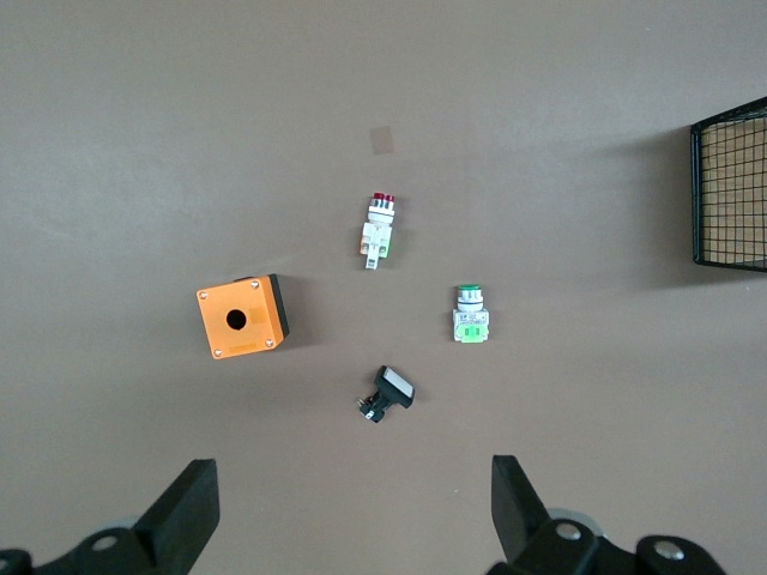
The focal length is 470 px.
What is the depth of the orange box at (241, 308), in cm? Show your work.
Actual span ≈ 7.7 cm
Edge pixels: (235, 282), (252, 352)
Apparent span = sqrt((252 - 235)^2 + (352 - 282)^2) = 72 px
Depth = focal length * actual span / apparent span = 470 * 7.7 / 72 = 50.3 cm
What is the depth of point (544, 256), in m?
0.538
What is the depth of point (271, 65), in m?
0.516
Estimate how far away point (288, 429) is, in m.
0.578
